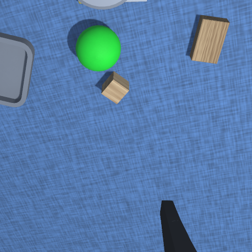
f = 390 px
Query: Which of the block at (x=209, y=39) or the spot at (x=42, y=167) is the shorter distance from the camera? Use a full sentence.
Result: Comparing how far the block at (x=209, y=39) and the spot at (x=42, y=167) are from the camera, the nearer is the block at (x=209, y=39).
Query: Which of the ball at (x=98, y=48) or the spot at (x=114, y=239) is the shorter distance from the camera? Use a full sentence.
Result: Comparing how far the ball at (x=98, y=48) and the spot at (x=114, y=239) are from the camera, the nearer is the ball at (x=98, y=48).
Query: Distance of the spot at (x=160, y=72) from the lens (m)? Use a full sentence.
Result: In this image, the depth of the spot at (x=160, y=72) is roughly 0.542m.
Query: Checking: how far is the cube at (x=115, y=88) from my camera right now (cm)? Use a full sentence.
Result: The z-distance from the camera to the cube at (x=115, y=88) is 52.4cm.
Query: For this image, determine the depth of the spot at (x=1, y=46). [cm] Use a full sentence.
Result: Along the camera's viewing axis, the spot at (x=1, y=46) is 51.6cm out.
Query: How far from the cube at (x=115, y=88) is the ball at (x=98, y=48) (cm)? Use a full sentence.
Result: The vector from the ball at (x=98, y=48) to the cube at (x=115, y=88) has a length of 7.5cm.
